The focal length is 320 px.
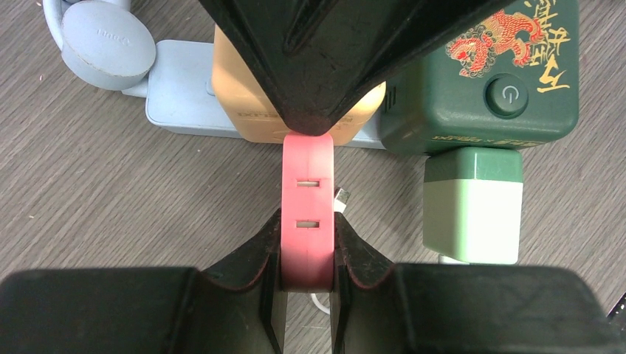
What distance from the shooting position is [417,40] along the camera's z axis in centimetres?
6.5

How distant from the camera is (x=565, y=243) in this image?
0.640ft

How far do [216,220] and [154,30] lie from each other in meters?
0.116

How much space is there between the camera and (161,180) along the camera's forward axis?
0.588 ft

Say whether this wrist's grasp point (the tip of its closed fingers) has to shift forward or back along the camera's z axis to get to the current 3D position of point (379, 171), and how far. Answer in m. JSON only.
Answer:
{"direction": "forward", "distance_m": 0.039}

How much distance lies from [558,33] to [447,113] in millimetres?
49

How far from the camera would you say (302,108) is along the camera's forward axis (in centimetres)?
8.8

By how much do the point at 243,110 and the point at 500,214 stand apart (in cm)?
10.2

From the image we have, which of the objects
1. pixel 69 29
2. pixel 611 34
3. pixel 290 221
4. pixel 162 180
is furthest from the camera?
pixel 611 34

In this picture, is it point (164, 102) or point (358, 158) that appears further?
point (358, 158)

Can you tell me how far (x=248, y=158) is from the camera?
18.3 centimetres

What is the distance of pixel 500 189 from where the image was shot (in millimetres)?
121

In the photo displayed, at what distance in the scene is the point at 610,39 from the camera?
20.4 centimetres

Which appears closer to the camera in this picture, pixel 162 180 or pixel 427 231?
pixel 427 231

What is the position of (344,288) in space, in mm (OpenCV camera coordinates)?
(8, 28, 80)

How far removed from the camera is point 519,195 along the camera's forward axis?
0.122 metres

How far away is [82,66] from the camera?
134 millimetres

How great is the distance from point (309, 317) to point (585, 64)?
0.768 feet

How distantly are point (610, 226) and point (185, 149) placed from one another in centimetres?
26.3

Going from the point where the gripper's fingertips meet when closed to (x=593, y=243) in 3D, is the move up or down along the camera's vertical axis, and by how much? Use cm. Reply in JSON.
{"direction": "down", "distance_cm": 2.2}

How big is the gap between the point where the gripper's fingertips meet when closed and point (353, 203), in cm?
4.6

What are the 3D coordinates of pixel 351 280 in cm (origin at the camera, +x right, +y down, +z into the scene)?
(0.9, 2.3, 7.1)

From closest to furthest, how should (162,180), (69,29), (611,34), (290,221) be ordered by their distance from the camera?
(290,221)
(69,29)
(162,180)
(611,34)

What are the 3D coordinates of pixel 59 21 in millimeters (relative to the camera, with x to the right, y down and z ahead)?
(-121, -75, 151)

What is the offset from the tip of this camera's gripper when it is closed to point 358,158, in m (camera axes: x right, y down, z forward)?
(0.029, -0.030, 0.039)

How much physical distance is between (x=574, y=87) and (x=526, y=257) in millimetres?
124
